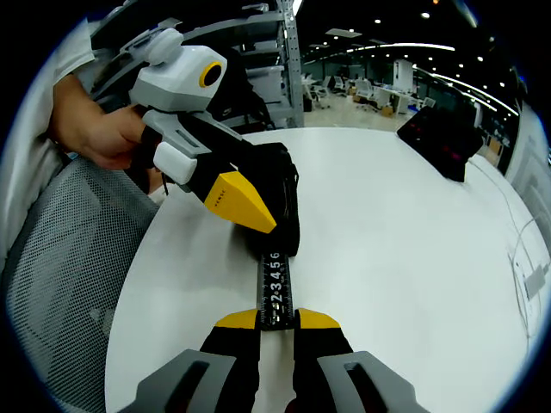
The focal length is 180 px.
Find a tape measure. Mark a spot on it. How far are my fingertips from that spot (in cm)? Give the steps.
Where the fingertips would meet: pixel (283, 302), depth ~ 12.5 cm
Tape measure: pixel (274, 281), depth ~ 12.8 cm
Ahead = object depth - fingertip depth = 12.8 - 12.5 = 0.3 cm
Right of the fingertips ~ -0.7 cm
Down from the fingertips ~ -1.6 cm
Total distance = sqrt(ahead**2 + right**2 + down**2) = sqrt(0.3**2 + (-0.7)**2 + (-1.6)**2) = 1.8 cm
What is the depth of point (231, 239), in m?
0.19
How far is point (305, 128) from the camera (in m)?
0.42
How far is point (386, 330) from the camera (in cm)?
10.6
